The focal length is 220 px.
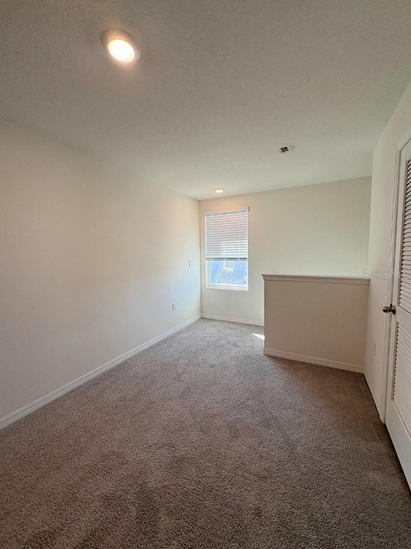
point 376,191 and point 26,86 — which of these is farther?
point 376,191

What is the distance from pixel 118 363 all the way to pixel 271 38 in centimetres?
323

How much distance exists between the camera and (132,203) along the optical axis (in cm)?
300

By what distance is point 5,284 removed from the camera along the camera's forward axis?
6.04 ft

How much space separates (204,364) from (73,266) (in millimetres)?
1866

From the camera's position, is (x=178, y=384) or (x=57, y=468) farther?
(x=178, y=384)

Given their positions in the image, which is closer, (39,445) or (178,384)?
(39,445)

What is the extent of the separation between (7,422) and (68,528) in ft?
3.89

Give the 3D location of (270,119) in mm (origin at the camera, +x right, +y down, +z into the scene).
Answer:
(541, -1283, 1852)

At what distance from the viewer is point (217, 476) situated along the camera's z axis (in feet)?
4.54

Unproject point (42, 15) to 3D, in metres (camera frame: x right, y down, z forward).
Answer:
(-0.75, -1.19, 1.03)

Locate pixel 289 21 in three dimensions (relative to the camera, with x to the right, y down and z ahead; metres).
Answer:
(0.40, -1.21, 1.07)

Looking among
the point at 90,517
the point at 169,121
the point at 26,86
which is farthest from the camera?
the point at 169,121

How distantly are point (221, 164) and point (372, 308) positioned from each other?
2309 millimetres

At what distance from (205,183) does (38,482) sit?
11.6 feet

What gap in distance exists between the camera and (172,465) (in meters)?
1.46

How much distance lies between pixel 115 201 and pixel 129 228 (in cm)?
37

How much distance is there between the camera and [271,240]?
4008mm

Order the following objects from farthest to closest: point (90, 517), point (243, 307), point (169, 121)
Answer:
point (243, 307) > point (169, 121) > point (90, 517)

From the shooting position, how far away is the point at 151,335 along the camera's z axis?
11.1 feet

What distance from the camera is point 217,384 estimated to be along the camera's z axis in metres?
2.34

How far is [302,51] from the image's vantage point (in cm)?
123

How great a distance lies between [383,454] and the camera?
1.50 meters
